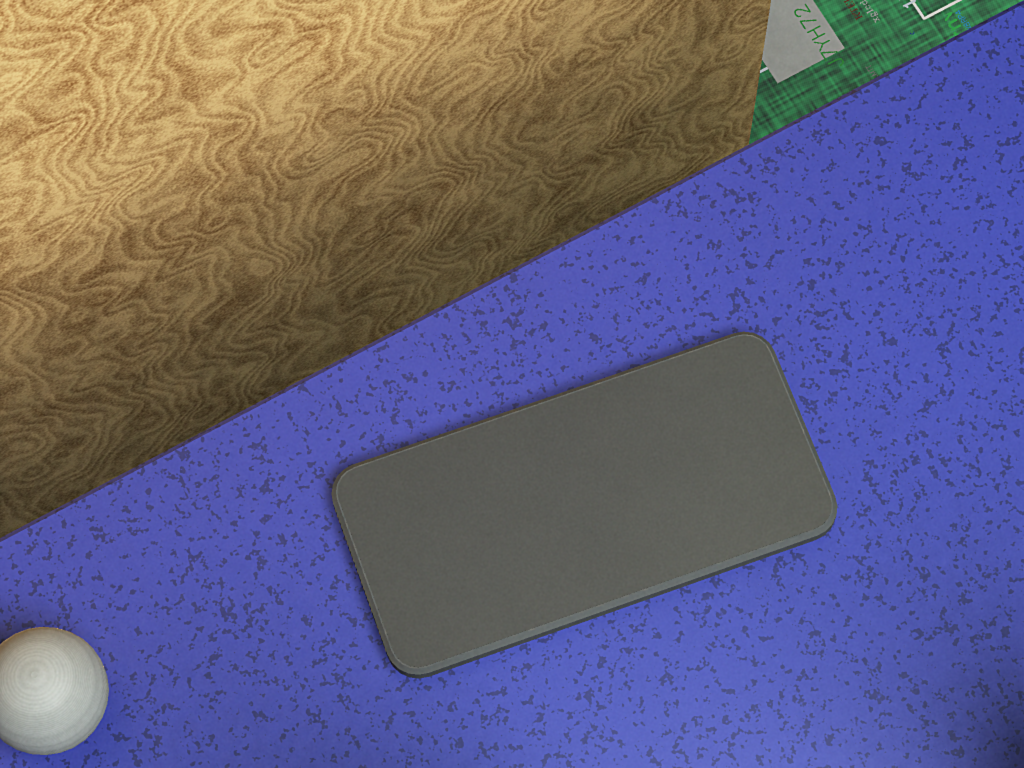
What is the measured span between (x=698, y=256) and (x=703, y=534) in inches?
3.93

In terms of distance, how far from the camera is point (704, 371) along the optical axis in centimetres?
100.8

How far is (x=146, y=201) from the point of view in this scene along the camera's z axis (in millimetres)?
1290

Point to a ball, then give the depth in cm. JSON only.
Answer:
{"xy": [49, 690], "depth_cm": 94.2}

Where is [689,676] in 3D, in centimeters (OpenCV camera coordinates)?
(5.6, 9.3, 98.2)

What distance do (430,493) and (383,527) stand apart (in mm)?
19

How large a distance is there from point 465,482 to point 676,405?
7.3 cm

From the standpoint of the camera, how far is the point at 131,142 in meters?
1.235

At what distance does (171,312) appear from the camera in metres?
1.405

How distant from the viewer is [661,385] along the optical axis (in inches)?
39.64

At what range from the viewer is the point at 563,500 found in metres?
0.994

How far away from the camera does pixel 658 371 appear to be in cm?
100.8

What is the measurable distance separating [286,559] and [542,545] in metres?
0.083

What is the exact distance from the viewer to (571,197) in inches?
60.74

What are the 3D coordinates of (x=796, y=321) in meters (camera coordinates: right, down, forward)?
(0.094, -0.021, 1.023)
